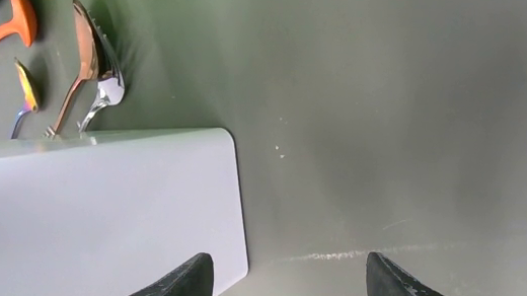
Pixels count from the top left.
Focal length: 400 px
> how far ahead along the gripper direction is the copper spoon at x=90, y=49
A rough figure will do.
151 mm
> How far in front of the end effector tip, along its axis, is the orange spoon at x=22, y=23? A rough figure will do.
198 mm
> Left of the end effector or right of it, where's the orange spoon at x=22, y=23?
left
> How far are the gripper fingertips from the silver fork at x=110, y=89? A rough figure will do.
184 mm
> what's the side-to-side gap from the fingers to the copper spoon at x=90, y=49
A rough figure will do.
left 124 mm
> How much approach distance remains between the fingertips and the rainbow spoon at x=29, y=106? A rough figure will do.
186 mm
